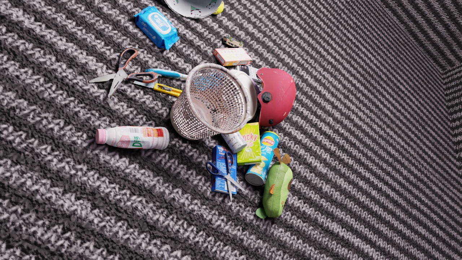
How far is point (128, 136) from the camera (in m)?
0.903
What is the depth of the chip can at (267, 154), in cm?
121.4
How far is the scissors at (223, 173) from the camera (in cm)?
108.6
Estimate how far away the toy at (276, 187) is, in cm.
116.1
